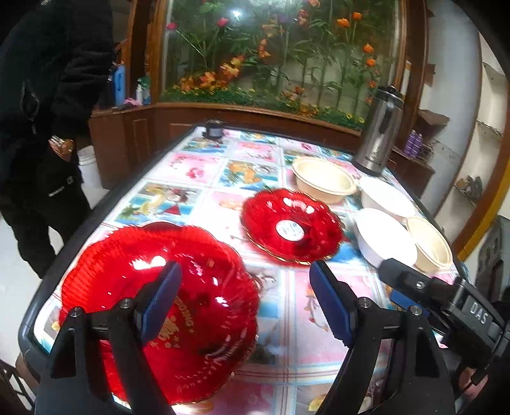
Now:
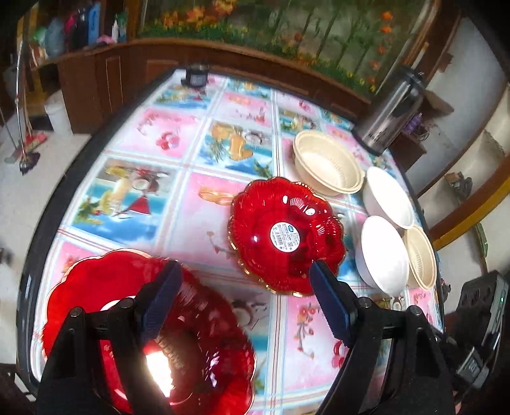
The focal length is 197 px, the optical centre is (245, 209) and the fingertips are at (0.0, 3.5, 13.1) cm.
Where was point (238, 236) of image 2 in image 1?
[249, 228]
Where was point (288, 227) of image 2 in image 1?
[292, 224]
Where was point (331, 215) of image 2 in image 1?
[329, 212]
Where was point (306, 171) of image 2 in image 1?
[304, 183]
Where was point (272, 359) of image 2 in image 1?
[283, 327]
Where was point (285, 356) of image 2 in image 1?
[297, 326]
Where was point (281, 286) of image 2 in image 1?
[289, 262]
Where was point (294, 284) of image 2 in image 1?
[301, 262]
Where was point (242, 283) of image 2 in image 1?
[253, 260]
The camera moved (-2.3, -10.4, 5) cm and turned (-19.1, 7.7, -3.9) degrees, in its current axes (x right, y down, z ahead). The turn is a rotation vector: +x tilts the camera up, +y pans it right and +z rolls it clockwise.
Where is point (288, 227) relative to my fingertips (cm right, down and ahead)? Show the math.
Same point in image 1: (292, 224)
Lens distortion: small
Corrected for the turn = (292, 224) rotated by (19.1, -7.7, 3.9) degrees = (267, 160)
Disparity in y = 160 − 227 = -67 px
Pixels from centre = 160 − 209 = -49 px
Depth = (focal length × move down − pixels from centre × move ahead) ÷ disparity = (197 × (-10.4) − (-49) × 5) ÷ (-67) = (-2048.8 − (-245)) ÷ (-67) = -1803.8 ÷ (-67) = 26.9 cm
Right of the camera = (x − centre x) × depth ÷ focal length = (288 − 245) × 26.9 ÷ 197 = 5.9 cm
Down from the camera = (y − centre y) × depth ÷ focal length = (227 − 209) × 26.9 ÷ 197 = 2.5 cm
Offset = (right, down, depth) − fingertips = (5.9, 2.5, 26.9) − (0.0, 3.5, 13.1) = (5.9, -1.0, 13.8) cm
If I closed now, would that point be between the fingertips? no
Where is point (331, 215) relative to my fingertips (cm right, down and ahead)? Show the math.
Same point in image 1: (329, 212)
Lens distortion: small
Corrected for the turn = (329, 212) rotated by (19.1, -7.7, 3.9) degrees = (304, 151)
Disparity in y = 151 − 215 = -64 px
Pixels from centre = 151 − 209 = -58 px
Depth = (focal length × move down − pixels from centre × move ahead) ÷ disparity = (197 × (-10.4) − (-58) × 5) ÷ (-64) = (-2048.8 − (-290)) ÷ (-64) = -1758.8 ÷ (-64) = 27.5 cm
Right of the camera ≈ 12.9 cm
Down from the camera ≈ 1.0 cm
Offset = (right, down, depth) − fingertips = (12.9, 1.0, 27.5) − (0.0, 3.5, 13.1) = (12.9, -2.5, 14.4) cm
If I closed now, would that point be between the fingertips? no
